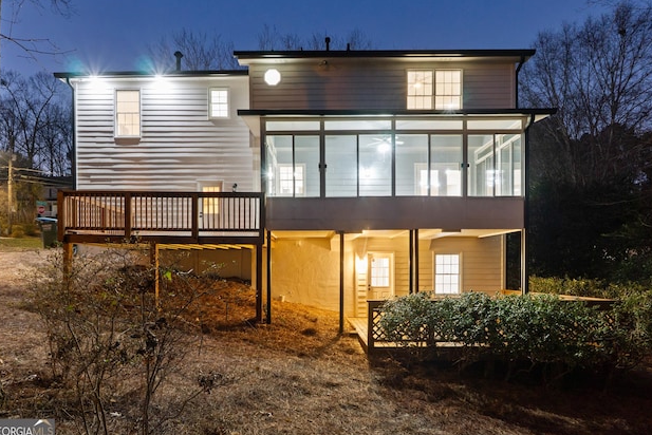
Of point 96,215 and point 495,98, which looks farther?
point 495,98

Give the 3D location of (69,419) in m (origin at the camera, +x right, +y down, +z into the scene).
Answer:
(-2.87, 2.26, 4.16)

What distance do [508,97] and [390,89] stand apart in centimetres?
362

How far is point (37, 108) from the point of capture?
33668 millimetres

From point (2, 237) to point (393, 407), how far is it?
24.3 m

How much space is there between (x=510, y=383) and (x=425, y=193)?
526 centimetres

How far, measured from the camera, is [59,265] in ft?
16.1

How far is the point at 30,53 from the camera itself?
5.05 m

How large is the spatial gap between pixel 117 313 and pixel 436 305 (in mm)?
5815

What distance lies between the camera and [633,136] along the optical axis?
13824mm

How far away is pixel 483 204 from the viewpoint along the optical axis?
985 cm

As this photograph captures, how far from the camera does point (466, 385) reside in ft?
22.2

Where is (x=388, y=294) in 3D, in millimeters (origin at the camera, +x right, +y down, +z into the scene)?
(2022, 2483, 12077)

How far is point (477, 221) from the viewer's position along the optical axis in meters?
9.83

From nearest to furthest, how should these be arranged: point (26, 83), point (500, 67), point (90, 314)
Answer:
1. point (90, 314)
2. point (500, 67)
3. point (26, 83)

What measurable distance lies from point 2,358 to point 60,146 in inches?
1440

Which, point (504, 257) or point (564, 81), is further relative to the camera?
point (564, 81)

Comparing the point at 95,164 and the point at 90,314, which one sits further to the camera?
the point at 95,164

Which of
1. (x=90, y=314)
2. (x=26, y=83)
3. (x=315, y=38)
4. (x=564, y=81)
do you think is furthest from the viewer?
(x=26, y=83)

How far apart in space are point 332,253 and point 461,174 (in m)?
4.67

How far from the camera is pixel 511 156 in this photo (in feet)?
33.4

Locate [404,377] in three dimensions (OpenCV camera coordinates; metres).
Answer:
(1.44, 2.96, 6.88)

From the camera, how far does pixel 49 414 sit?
4.16 meters
